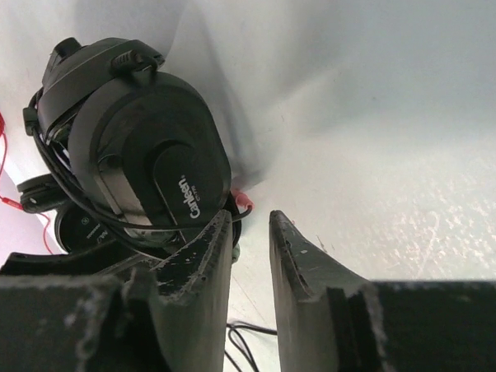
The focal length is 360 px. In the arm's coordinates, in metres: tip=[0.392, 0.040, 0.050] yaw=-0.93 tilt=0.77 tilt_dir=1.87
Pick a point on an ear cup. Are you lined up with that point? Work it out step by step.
Ear cup: pixel (43, 197)
Spot straight below the gripper: (308, 171)
Gap right in the picture ≈ -0.272 m
Gap up in the picture ≈ -0.130 m
Picture right, in the arm's axes = (cos(yaw), sin(yaw)) = (cos(-0.93), sin(-0.93)) = (0.598, -0.802)
Picture up, in the arm's axes = (-sin(yaw), cos(yaw)) = (0.802, 0.598)
Move = gap right * picture right + gap up * picture up = -0.272 * (0.598, -0.802) + (-0.130) * (0.802, 0.598) = (-0.267, 0.140) m
Target = tip + move = (0.392, 0.040) + (-0.267, 0.140) = (0.125, 0.180) m
Length of the move = sqrt((-0.267)^2 + 0.140^2) = 0.301 m
Lined up (within 0.02 m)? 0.301 >= 0.02, so no
